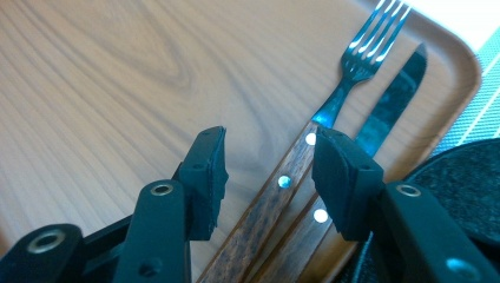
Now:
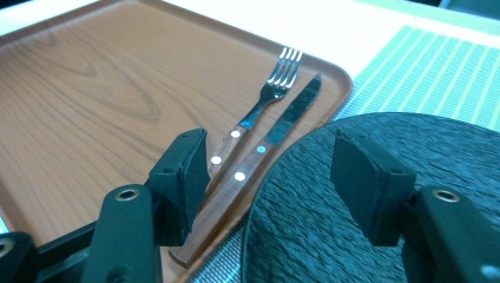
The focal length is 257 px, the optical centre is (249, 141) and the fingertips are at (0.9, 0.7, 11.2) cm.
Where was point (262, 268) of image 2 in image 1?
out of view
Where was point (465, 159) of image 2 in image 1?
out of view
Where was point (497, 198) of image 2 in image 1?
out of view
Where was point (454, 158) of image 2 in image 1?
out of view
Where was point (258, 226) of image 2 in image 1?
out of view
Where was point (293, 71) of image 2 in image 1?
[390, 35]
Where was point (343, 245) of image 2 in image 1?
out of view
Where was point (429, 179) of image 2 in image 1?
out of view
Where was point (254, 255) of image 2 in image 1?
out of view
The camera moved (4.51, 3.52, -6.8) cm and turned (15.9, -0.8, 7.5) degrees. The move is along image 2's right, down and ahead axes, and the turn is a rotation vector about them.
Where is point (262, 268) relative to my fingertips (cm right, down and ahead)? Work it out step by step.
Match in image 1: out of view, so can't triangulate
Depth by eye ≈ 12.5 cm
Right of the camera = (x - centre x) * depth / focal length = (262 - 249) * 12.5 / 257 = 0.6 cm
Down from the camera = (y - centre y) * depth / focal length = (268 - 141) * 12.5 / 257 = 6.2 cm
From the fingertips = (right, down, depth) - fingertips = (0.6, 6.2, 12.5) - (0.9, 0.7, 11.2) = (-0.3, 5.5, 1.3) cm
Would the fingertips close on that exact spot? no
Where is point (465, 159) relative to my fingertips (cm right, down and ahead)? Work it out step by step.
Match in image 1: out of view, so can't triangulate
Depth by eye ≈ 16.5 cm
Right of the camera = (x - centre x) * depth / focal length = (465 - 249) * 16.5 / 257 = 13.9 cm
Down from the camera = (y - centre y) * depth / focal length = (159 - 141) * 16.5 / 257 = 1.2 cm
From the fingertips = (right, down, depth) - fingertips = (13.9, 1.2, 16.5) - (0.9, 0.7, 11.2) = (13.0, 0.5, 5.3) cm
Would the fingertips close on that exact spot? no
